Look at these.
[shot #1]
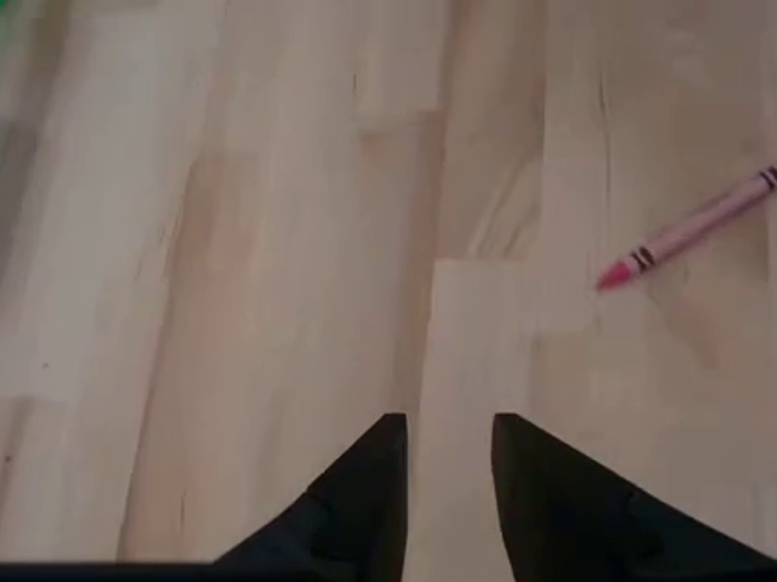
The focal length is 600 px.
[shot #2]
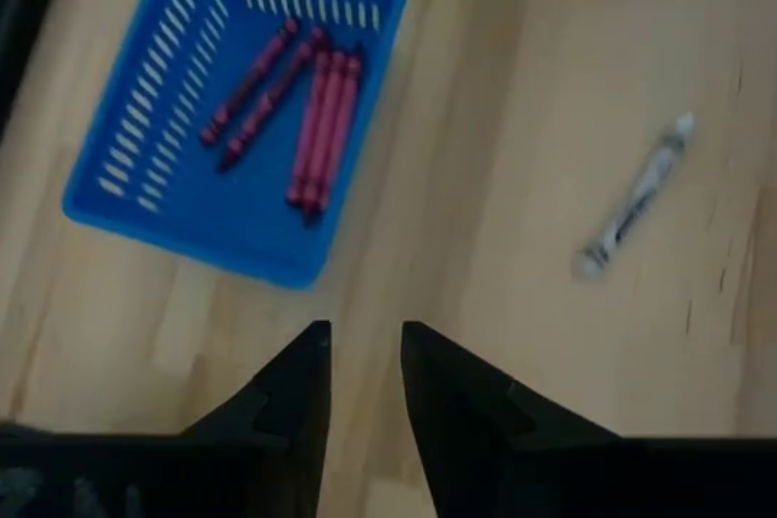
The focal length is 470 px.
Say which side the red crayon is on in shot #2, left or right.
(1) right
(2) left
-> 2
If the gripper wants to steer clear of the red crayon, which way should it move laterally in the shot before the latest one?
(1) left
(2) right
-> 1
